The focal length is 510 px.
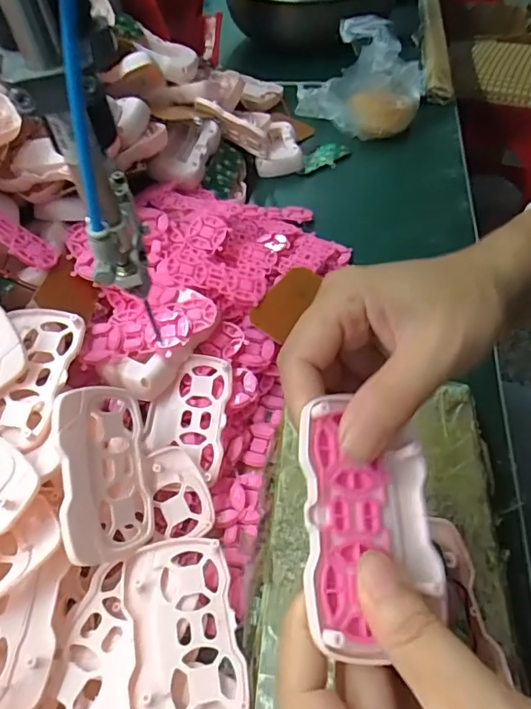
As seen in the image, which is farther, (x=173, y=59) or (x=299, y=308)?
(x=173, y=59)

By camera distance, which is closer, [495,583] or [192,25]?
[495,583]

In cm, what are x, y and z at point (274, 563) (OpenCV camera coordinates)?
(0.5, 11.0, 28.1)

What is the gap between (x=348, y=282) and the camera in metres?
0.215

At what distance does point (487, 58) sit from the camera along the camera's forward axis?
1.356 m

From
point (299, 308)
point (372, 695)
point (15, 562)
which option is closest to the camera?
point (372, 695)

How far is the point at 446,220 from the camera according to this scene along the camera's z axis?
506 mm

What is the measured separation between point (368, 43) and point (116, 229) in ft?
1.654

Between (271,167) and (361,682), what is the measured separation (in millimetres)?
495

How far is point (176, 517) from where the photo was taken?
12.05 inches

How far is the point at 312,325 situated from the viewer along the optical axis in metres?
0.210

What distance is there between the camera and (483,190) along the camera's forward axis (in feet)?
5.268

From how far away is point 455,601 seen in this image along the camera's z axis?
253 millimetres

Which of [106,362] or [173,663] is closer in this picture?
[173,663]

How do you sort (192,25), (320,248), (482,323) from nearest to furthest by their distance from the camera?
(482,323) < (320,248) < (192,25)

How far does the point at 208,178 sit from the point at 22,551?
36.5 cm

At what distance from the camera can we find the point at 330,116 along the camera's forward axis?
0.560 m

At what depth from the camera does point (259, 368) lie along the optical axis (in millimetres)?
367

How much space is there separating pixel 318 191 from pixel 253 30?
35.4cm

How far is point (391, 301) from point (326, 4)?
0.651 m

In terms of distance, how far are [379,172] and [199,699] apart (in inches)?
19.94

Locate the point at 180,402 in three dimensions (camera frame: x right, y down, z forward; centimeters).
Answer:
(-5.6, 3.1, 34.4)

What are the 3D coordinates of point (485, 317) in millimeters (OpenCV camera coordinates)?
(88, -15, 207)
